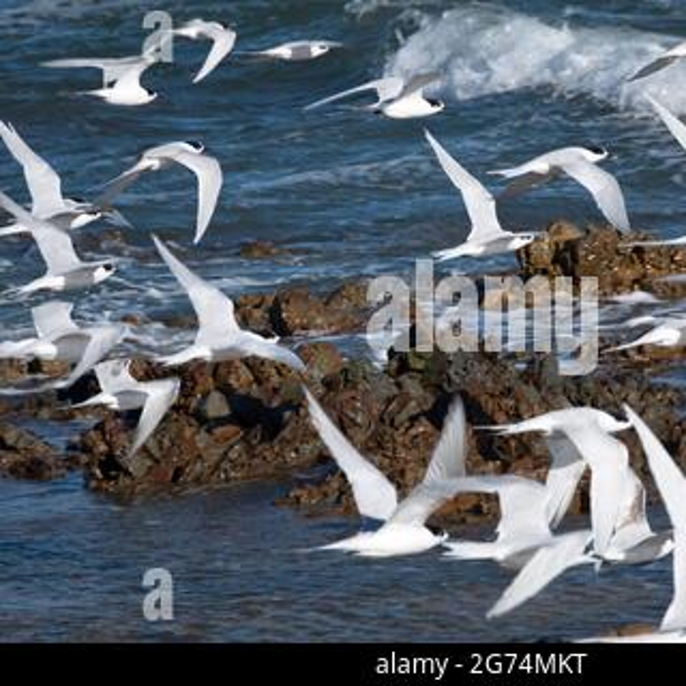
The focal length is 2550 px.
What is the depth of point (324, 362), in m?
15.250
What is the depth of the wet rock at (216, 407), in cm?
1468.0
